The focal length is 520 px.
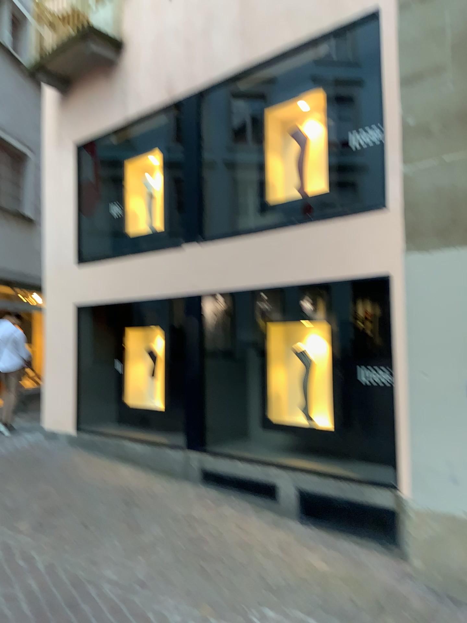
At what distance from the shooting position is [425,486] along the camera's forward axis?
3.65 metres

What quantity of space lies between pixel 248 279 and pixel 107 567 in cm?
269

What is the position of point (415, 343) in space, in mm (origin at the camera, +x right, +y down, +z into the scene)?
(1343, 281, 3783)

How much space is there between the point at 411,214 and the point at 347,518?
8.25 ft

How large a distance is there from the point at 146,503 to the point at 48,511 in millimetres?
871

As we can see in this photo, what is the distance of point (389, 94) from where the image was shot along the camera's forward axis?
13.5ft

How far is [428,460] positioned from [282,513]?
1560mm

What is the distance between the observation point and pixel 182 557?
12.9ft

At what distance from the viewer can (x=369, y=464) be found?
450 centimetres

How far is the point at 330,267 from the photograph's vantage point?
4449mm

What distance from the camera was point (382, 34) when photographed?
4.25 meters

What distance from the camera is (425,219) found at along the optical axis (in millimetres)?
3824

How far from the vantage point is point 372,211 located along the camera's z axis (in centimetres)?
426

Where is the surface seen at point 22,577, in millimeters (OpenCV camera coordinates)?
(-1437, 1855, 3525)

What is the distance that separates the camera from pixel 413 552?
370 centimetres

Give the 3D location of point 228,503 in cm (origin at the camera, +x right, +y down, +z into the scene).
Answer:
(-4, 188, 489)

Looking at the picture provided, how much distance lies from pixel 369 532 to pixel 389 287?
199 centimetres
